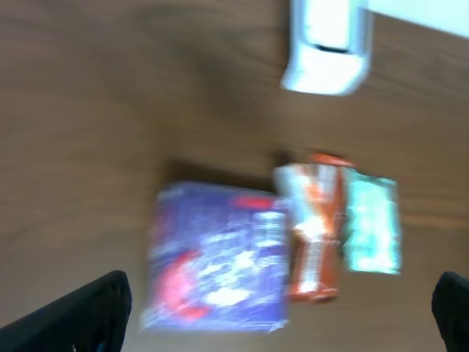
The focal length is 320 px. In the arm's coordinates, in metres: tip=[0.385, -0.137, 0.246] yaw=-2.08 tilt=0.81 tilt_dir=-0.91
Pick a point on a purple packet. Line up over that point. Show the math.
Purple packet: at (218, 252)
Where the gripper would land: (193, 272)
Error right in the picture ~ 0.019 m
Error up in the picture ~ 0.017 m
Picture right, in the arm's axes = (cos(yaw), sin(yaw)) = (cos(-2.08), sin(-2.08)) = (-0.487, -0.873)
Picture up, in the arm's axes = (-sin(yaw), cos(yaw)) = (0.873, -0.487)
Move = error right * picture right + error up * picture up = 0.019 * (-0.487, -0.873) + 0.017 * (0.873, -0.487) = (0.006, -0.025) m
Goal = tip + move = (0.385, -0.137) + (0.006, -0.025) = (0.391, -0.162) m
Length of the move = sqrt(0.006**2 + (-0.025)**2) = 0.026 m
Lined up to begin with (within 0.02 m)? 0.026 >= 0.02, so no
